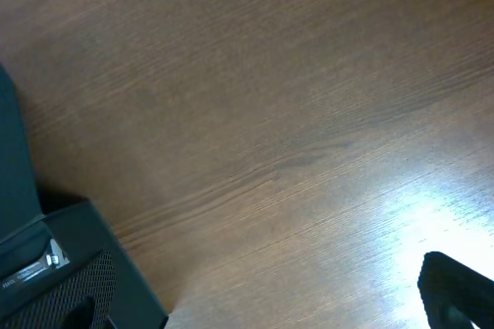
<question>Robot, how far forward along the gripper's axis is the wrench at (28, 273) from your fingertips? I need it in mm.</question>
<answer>222mm</answer>
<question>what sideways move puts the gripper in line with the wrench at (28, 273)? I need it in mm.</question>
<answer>299mm left</answer>
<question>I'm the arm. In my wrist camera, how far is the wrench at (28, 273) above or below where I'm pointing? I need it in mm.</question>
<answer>233mm down</answer>
